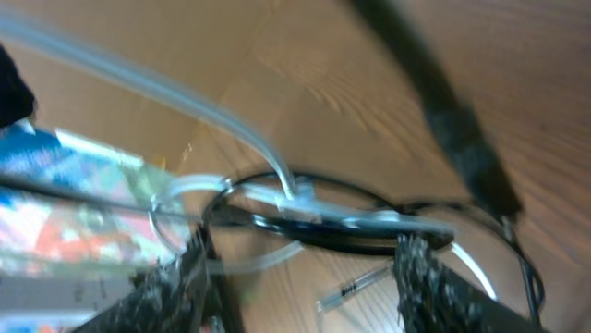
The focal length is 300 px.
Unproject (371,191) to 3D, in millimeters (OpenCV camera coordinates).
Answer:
(105, 34, 399)

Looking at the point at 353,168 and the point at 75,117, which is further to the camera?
the point at 75,117

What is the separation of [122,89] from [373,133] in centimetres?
71.6

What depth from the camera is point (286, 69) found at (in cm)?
68.1

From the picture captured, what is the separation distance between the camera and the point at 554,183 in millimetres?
261

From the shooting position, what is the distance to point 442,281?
0.227ft

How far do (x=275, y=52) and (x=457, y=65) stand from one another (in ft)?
1.60

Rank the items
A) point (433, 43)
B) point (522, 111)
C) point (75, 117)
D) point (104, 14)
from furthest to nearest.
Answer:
point (75, 117) > point (104, 14) > point (433, 43) > point (522, 111)

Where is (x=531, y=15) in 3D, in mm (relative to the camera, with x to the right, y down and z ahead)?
(263, -165, 327)

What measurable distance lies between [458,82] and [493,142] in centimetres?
9.3

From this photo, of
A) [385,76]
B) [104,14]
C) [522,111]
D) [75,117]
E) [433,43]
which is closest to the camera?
[522,111]

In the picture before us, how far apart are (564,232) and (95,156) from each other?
1026mm

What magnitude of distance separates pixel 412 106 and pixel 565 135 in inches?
6.52

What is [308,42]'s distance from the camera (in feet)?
2.14

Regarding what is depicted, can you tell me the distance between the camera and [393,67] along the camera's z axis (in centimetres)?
44.7

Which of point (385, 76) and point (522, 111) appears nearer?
point (522, 111)

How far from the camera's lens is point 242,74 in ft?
2.84

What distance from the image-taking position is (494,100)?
1.061ft

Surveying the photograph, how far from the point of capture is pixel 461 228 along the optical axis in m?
0.30

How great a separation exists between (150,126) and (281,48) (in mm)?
461

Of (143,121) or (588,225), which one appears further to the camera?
(143,121)

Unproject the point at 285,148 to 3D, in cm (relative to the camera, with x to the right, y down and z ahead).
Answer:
(-1.3, -3.2, 57.7)

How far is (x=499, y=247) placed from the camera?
0.27 meters
